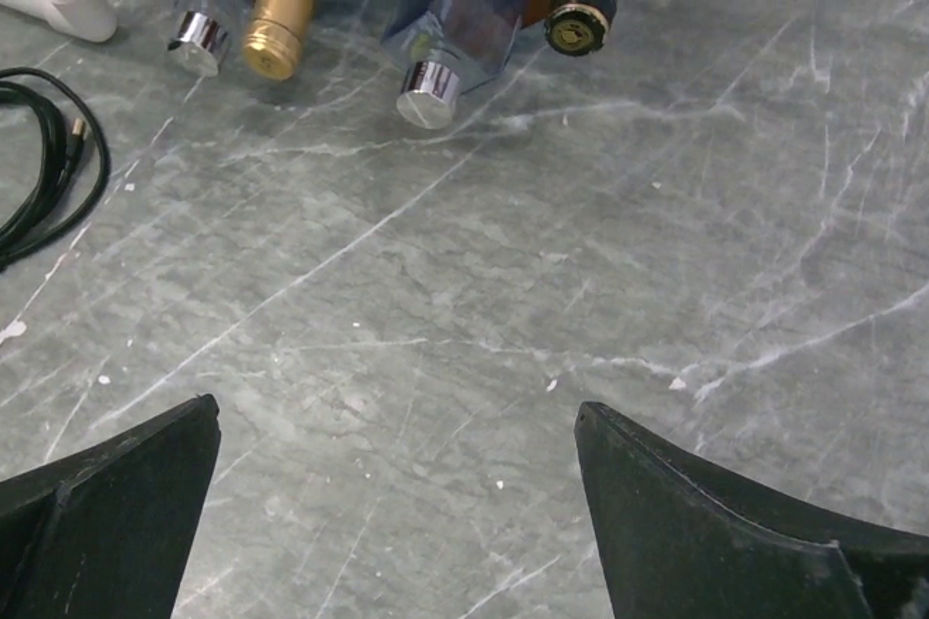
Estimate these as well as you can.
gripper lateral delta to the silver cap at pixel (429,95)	Right by 1.2 centimetres
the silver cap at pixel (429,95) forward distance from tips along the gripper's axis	24.3 centimetres
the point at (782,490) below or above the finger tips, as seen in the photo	Below
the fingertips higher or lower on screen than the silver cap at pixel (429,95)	Lower
